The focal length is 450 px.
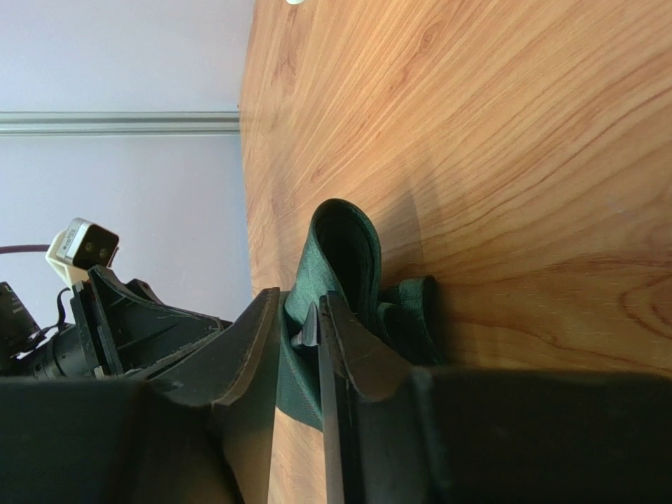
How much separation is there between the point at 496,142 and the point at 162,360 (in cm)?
27.8

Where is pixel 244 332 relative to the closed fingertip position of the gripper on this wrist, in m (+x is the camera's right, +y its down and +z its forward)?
(-0.008, 0.002, -0.044)

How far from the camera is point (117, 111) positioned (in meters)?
0.734

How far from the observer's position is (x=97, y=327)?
12.55 inches

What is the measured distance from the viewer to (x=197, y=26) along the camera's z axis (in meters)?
0.546

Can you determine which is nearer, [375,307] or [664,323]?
[664,323]

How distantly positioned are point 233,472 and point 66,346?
32.1cm

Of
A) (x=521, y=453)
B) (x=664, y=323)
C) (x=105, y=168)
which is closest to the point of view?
(x=521, y=453)

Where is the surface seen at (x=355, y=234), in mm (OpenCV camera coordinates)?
(6, -6, 157)

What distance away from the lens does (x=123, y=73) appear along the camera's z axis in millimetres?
626

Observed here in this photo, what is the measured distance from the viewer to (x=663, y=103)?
76mm

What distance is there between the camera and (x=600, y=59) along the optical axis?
87 millimetres

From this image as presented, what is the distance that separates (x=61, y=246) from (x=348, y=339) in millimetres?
362

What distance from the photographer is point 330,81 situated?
0.247 m

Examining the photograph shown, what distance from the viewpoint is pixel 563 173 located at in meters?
0.097

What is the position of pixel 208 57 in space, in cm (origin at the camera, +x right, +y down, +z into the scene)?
(-18.0, -27.3, 61.7)

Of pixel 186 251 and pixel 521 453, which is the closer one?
pixel 521 453

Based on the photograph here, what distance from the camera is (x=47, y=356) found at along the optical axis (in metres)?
0.327

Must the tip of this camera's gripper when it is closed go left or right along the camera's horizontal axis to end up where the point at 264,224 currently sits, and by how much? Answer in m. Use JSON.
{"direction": "left", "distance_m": 0.074}

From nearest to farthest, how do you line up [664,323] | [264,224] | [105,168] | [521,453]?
[521,453]
[664,323]
[264,224]
[105,168]

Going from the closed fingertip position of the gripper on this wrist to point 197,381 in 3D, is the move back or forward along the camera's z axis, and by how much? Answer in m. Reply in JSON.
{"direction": "back", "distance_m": 0.075}

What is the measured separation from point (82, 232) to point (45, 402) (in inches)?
15.61

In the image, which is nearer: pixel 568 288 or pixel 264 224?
pixel 568 288

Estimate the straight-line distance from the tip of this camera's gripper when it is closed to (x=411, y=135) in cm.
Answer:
7.1

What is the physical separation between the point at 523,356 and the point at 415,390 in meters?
0.086

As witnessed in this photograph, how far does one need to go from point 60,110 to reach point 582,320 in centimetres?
83.0

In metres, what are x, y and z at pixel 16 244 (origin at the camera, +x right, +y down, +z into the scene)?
(-0.523, -0.012, 0.691)
